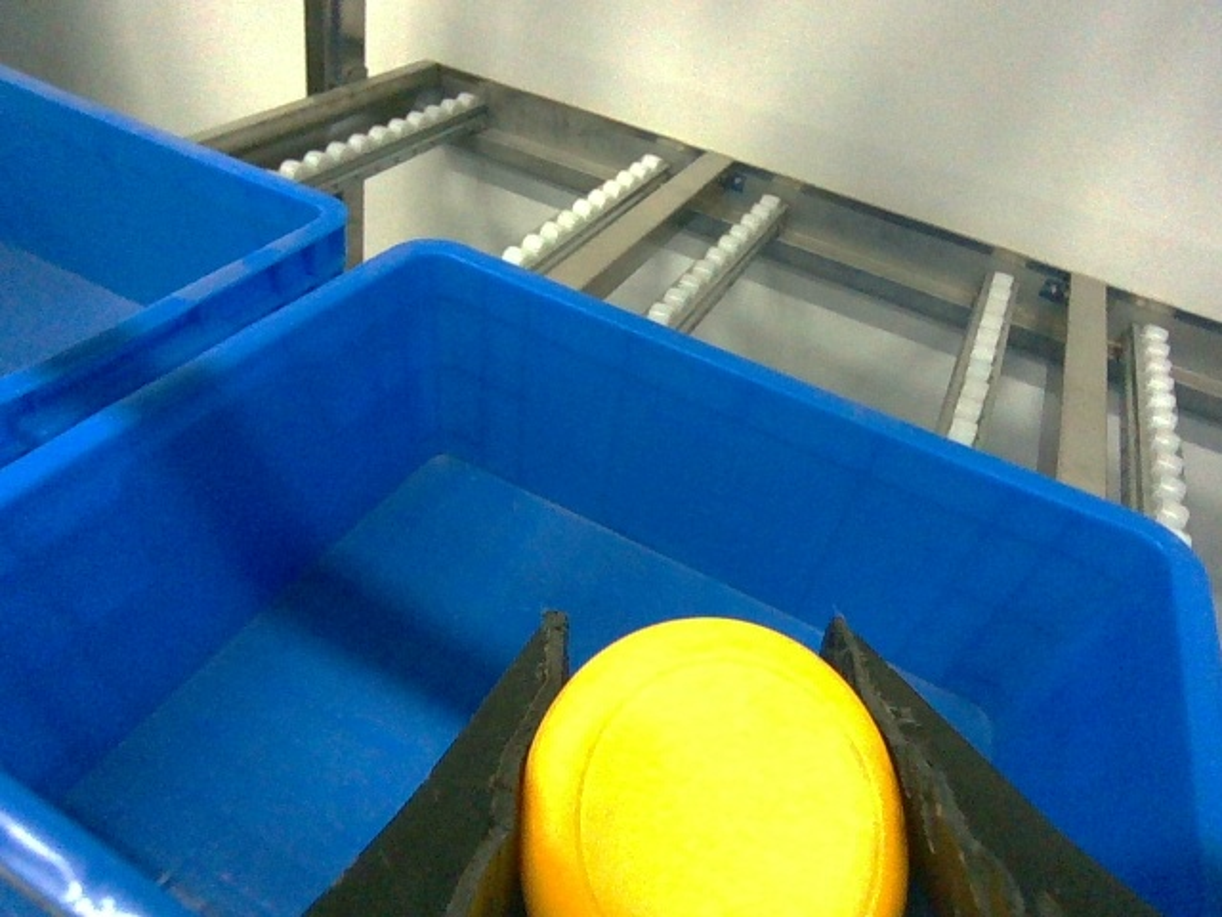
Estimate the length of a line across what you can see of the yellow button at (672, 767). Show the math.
True span ~ 3.5 cm
Endpoints: (526, 767), (892, 767)
Span in pixels = 892 - 526 = 366 px
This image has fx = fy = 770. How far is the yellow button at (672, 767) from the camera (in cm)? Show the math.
Depth = focal length * true span / span in pixels = 770 * 3.5 / 366 = 7.4 cm
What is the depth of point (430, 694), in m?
0.416
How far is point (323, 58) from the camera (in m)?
0.952
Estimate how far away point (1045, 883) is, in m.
0.061
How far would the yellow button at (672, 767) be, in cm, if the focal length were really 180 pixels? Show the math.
Depth = focal length * true span / span in pixels = 180 * 3.5 / 366 = 1.7 cm
